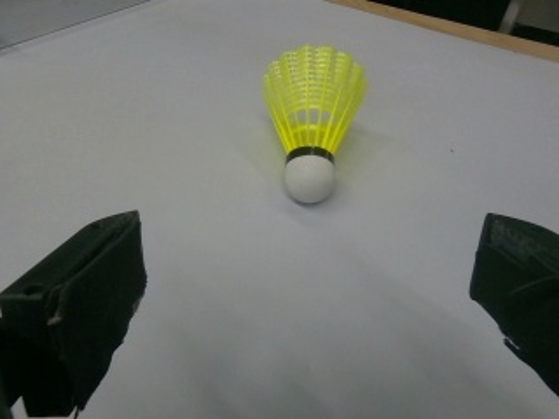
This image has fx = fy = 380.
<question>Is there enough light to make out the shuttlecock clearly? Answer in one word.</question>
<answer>Yes</answer>
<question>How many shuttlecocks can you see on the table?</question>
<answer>Just one</answer>
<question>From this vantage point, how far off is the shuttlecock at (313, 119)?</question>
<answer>8.3 inches.</answer>
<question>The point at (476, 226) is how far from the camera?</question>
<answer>8.0 inches.</answer>
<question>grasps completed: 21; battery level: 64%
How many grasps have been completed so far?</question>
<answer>21 grasps have been completed so far.</answer>
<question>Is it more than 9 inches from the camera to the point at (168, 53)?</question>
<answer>Yep.</answer>
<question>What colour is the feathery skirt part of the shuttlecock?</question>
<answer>Bright yellow</answer>
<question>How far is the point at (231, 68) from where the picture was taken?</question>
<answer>12.5 inches.</answer>
